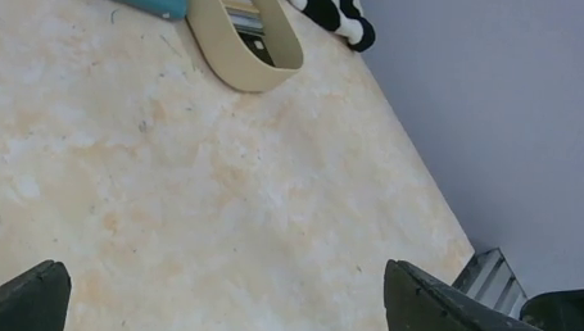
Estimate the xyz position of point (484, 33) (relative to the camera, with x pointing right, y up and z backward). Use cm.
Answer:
(24.9, 17.1, -77.5)

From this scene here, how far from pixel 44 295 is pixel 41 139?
22.3cm

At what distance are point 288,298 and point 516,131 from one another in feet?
1.597

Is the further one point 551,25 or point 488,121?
point 488,121

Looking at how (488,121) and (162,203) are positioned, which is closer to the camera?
(162,203)

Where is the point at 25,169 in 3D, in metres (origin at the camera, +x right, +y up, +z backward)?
(-0.153, -0.002, -0.301)

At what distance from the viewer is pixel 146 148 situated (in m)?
0.385

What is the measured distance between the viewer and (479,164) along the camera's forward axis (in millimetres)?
812

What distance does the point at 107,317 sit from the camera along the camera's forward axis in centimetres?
29.7

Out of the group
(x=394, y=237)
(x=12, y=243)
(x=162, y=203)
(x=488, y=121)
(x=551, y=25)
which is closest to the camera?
(x=12, y=243)

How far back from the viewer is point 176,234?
0.368 m

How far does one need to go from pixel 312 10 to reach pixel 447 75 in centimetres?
22.5

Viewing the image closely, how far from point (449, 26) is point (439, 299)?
0.732 metres

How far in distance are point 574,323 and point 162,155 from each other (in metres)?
0.352

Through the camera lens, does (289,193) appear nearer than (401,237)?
Yes

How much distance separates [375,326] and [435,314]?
0.402 metres

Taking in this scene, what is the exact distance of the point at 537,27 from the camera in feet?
2.447

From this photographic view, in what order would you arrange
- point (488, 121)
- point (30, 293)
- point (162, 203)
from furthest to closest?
point (488, 121) > point (162, 203) > point (30, 293)

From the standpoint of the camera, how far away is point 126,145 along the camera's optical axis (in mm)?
371

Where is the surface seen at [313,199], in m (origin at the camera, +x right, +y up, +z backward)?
(0.019, -0.032, -0.520)

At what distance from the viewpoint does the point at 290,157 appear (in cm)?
52.2

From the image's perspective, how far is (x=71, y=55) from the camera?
0.371 meters

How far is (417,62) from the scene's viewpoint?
82.2 centimetres
